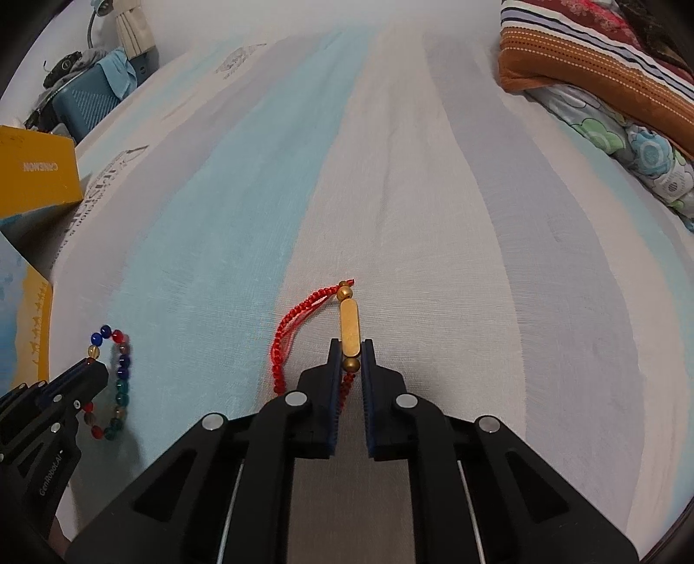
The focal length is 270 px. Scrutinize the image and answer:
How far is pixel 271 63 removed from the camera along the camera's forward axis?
466mm

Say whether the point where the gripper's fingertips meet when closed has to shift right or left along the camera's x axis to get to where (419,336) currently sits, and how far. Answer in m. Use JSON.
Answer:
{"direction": "right", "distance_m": 0.035}

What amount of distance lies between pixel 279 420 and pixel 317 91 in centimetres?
44.9

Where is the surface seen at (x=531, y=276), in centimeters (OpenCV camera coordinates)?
(13.1, -0.5, 16.6)

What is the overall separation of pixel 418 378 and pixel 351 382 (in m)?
0.036

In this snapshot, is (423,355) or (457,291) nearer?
(423,355)

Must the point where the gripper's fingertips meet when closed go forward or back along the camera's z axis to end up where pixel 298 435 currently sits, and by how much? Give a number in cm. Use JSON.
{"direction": "back", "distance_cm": 6.5}

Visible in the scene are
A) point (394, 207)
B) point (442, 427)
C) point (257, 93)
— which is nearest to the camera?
point (442, 427)

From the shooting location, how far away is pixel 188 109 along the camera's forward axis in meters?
0.367

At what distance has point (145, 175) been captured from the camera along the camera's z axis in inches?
9.73

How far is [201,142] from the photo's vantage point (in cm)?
27.6

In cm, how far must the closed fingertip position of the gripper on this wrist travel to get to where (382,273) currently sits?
5.8

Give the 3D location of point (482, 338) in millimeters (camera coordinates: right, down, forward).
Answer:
(75, 33, 142)

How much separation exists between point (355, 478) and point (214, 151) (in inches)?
13.21

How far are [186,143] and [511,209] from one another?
400mm

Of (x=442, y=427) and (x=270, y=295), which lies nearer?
(x=442, y=427)

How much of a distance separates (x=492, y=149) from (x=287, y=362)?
1.036 feet

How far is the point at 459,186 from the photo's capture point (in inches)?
8.59

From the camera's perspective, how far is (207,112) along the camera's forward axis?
1.114ft

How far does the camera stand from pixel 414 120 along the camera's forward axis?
0.293 metres

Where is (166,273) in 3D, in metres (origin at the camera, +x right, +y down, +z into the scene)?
(-0.141, -0.008, 0.166)

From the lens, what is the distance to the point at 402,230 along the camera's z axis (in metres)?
0.186

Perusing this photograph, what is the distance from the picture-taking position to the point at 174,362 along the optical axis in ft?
0.431

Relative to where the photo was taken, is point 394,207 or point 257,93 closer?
point 394,207

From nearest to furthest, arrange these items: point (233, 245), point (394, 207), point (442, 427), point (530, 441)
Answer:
point (442, 427) < point (530, 441) < point (233, 245) < point (394, 207)

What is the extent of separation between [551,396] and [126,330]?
29.0 cm

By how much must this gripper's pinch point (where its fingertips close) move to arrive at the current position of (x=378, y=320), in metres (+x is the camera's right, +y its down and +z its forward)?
(0.013, -0.016, 0.019)
